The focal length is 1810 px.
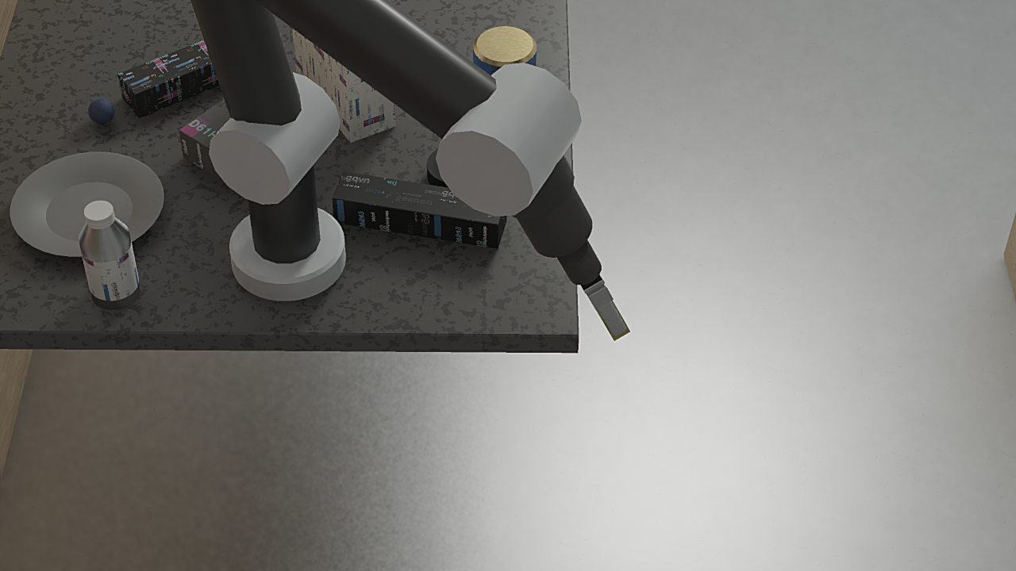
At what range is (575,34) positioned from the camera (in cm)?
351.3

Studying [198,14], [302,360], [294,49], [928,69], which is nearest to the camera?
[198,14]

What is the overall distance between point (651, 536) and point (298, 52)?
94.4 cm

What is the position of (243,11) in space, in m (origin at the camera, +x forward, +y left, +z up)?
(1.738, 0.254, 0.263)

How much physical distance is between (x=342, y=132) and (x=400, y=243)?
0.201 metres

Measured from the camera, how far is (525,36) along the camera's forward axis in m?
2.116

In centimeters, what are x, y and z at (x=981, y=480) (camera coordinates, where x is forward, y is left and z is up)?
(276.8, -72.4, -29.8)

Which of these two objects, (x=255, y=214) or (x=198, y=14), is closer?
(x=198, y=14)

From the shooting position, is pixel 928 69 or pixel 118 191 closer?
pixel 118 191

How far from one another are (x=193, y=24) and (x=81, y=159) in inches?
11.35

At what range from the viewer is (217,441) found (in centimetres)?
280.6

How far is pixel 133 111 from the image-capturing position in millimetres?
2181

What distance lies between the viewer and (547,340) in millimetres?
1944

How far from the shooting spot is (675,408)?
9.385 ft

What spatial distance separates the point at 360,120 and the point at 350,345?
1.040 ft

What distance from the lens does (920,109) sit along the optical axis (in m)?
3.369

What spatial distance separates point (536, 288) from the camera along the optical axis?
198.6 centimetres
